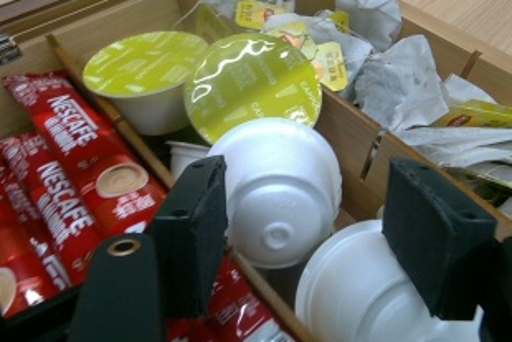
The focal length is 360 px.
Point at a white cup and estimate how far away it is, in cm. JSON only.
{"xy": [281, 175], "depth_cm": 10.9}
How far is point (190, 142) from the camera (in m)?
0.152
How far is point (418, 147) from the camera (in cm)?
13.9
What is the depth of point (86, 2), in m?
0.174
